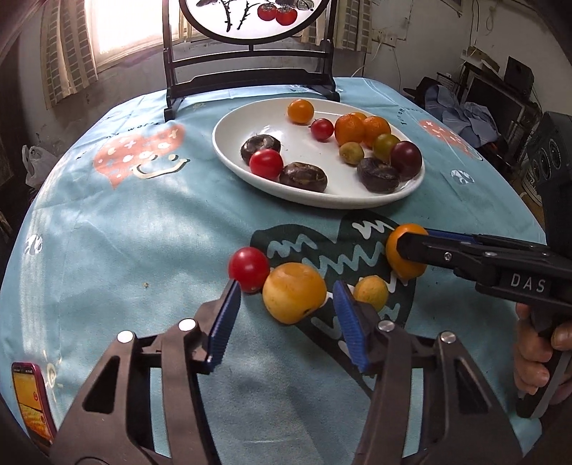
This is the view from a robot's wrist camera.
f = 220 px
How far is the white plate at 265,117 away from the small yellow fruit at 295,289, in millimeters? Estimated: 270 mm.
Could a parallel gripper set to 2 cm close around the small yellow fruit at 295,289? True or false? False
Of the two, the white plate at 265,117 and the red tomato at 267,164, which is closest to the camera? It looks like the red tomato is nearer.
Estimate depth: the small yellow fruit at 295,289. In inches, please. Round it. Close to 5 in.
